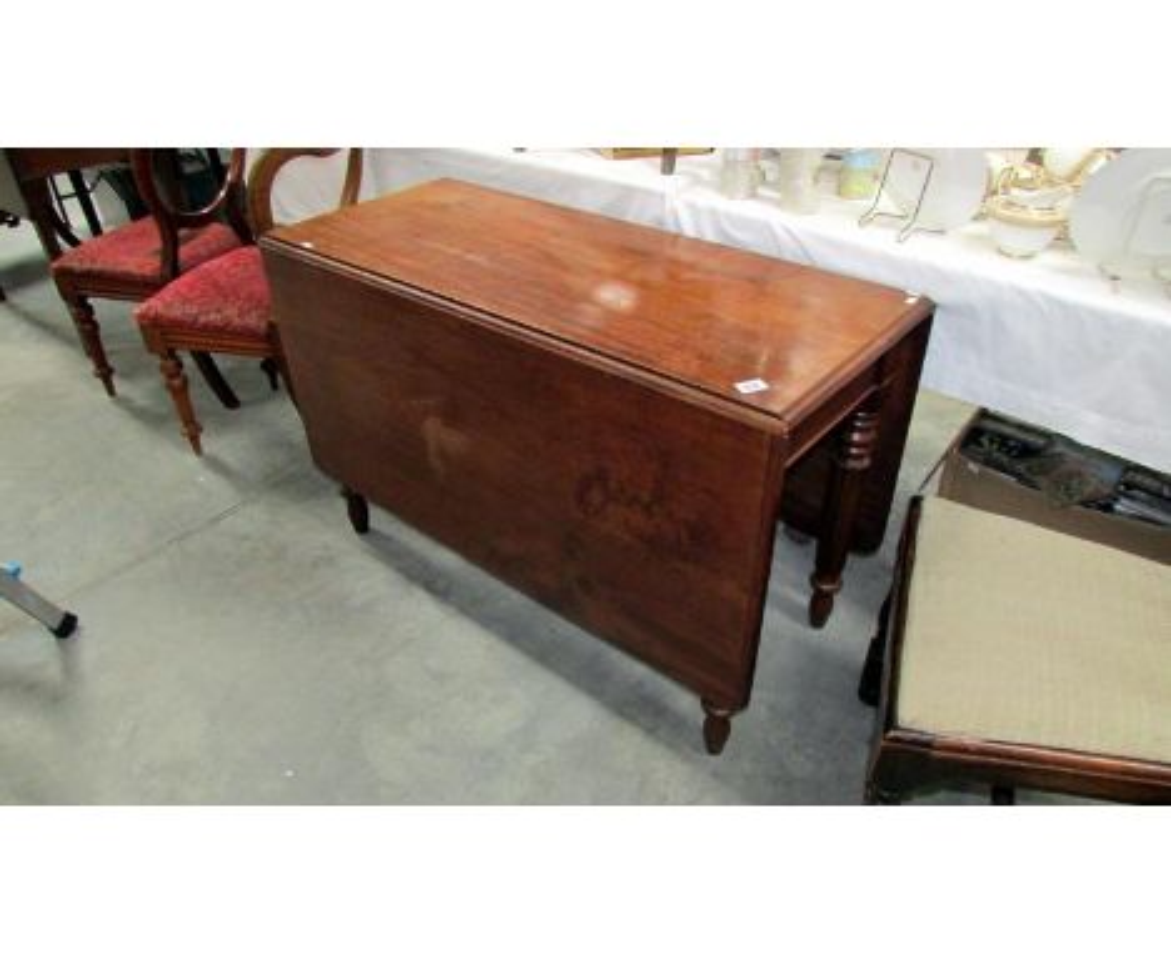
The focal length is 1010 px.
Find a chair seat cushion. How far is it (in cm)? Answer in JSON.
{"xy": [143, 251], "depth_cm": 215.9}
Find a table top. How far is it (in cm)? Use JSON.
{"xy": [621, 291], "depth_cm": 144.0}
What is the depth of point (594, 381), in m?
1.305
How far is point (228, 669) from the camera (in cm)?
169.4
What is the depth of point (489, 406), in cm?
143.8
